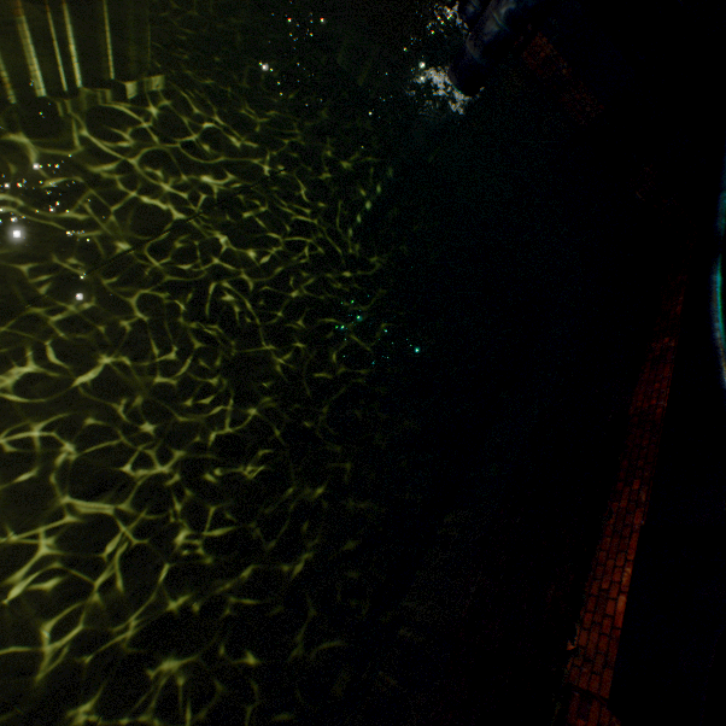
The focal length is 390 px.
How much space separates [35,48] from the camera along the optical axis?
227 inches

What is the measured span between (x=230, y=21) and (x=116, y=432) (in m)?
10.4

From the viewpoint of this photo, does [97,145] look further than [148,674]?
Yes

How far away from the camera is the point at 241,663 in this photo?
18.2 ft

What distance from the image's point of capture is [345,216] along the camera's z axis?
9686 mm

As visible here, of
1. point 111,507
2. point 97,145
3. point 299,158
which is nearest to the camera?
point 111,507

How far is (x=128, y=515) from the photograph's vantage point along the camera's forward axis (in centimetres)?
592

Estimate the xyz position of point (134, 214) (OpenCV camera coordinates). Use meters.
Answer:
(-4.21, -2.75, 7.19)

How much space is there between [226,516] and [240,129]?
26.8ft

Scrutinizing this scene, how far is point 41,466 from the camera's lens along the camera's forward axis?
5676mm

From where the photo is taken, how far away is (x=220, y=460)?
22.0ft

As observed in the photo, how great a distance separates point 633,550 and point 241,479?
5603 mm

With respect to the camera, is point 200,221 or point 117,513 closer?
point 117,513

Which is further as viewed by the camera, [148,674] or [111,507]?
[111,507]

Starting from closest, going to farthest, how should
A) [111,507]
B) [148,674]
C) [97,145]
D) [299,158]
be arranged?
[148,674], [111,507], [97,145], [299,158]

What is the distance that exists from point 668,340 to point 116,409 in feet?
28.9

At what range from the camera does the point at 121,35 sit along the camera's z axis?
654 cm

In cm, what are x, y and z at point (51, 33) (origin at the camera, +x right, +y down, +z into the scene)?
(-459, -486, 576)

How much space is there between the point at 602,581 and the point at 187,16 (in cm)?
1376

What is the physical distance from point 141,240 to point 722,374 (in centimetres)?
820

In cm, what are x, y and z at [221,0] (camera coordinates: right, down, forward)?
(-357, -912, 975)

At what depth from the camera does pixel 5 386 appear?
18.9 ft

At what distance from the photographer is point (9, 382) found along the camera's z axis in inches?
227
